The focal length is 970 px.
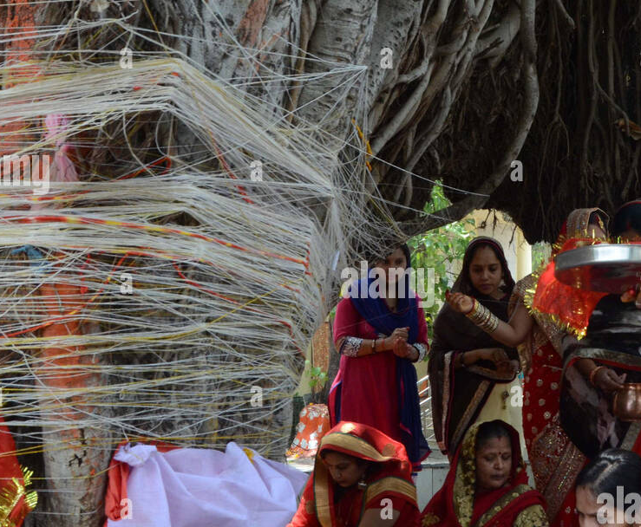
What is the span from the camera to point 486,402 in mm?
5098

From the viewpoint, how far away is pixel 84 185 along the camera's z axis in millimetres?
2073

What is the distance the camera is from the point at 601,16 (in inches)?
201

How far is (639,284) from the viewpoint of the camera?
3230mm

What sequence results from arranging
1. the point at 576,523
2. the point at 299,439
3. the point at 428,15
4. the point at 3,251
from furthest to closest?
the point at 299,439 > the point at 576,523 > the point at 428,15 > the point at 3,251

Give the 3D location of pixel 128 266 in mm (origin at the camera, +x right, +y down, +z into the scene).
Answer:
(-404, 8, 2095)

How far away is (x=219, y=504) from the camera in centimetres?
220

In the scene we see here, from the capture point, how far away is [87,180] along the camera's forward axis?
84.4 inches

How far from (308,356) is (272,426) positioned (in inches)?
10.8

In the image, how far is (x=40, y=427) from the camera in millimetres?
2207

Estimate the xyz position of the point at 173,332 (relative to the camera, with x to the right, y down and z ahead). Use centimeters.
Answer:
(-32, 15, 212)

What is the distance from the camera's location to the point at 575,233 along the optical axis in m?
4.23

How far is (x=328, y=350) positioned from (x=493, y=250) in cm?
150

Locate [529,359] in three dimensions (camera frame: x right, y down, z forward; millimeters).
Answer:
(1019, 467, 4675)

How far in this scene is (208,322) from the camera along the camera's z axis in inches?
85.5

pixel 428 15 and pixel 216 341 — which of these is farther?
pixel 428 15

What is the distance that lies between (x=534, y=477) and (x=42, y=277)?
313cm

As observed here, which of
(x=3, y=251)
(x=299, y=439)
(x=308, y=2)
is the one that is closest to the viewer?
(x=3, y=251)

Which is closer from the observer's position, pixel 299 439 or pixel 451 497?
pixel 451 497

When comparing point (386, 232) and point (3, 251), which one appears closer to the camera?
point (3, 251)

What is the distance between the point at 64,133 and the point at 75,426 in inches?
24.2

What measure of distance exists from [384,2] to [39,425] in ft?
5.46

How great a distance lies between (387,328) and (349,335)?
22 cm
